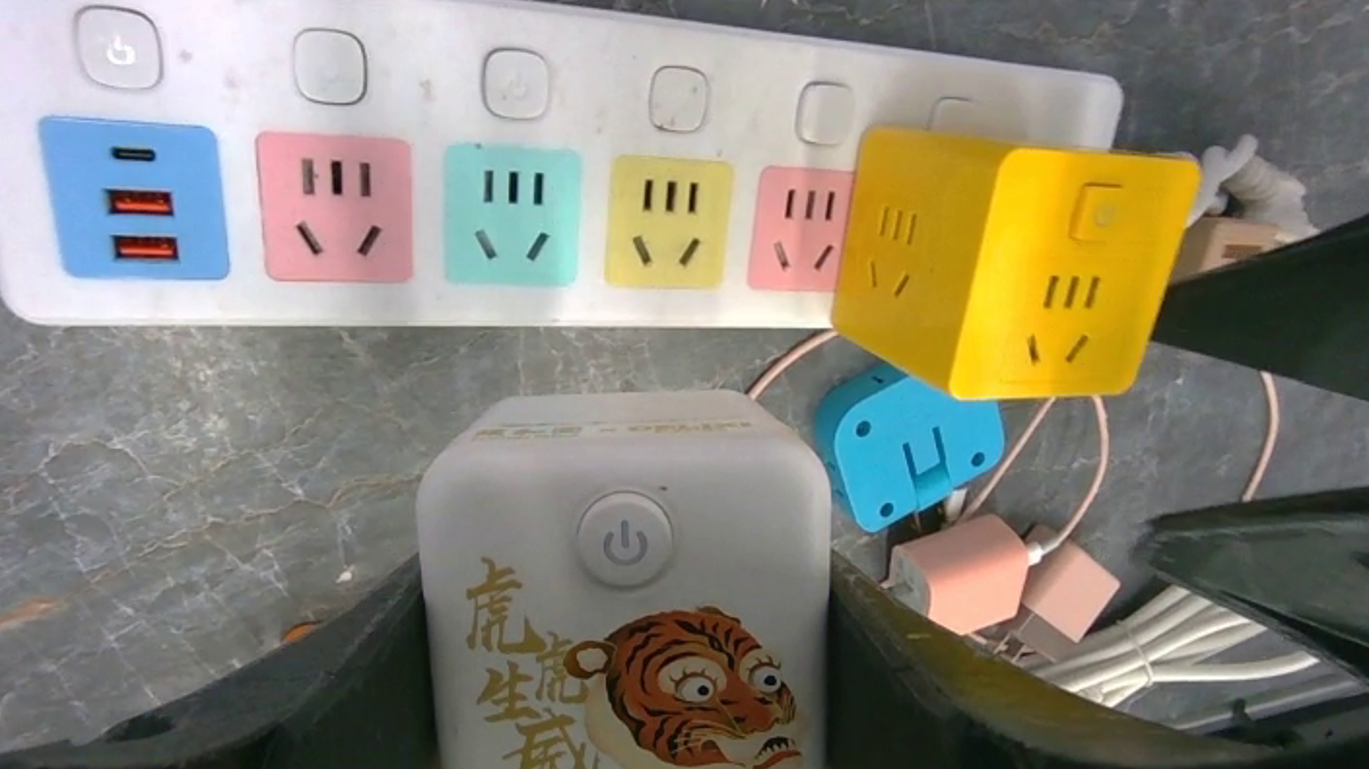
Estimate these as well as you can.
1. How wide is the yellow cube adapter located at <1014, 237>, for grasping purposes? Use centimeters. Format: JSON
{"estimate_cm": 8.1}
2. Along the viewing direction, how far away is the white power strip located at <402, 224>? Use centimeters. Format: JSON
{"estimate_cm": 20.4}
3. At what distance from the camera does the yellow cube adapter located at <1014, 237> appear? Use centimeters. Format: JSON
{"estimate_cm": 18.9}
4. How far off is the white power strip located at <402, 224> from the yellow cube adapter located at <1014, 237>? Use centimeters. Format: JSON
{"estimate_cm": 14.3}
